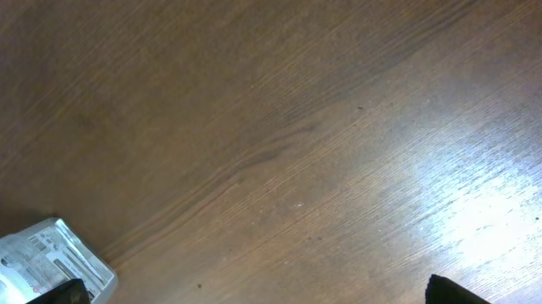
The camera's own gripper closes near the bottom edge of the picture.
forward reach from the jaw tips to the white bottle	16 centimetres
lateral move to align with the white bottle	left by 21 centimetres
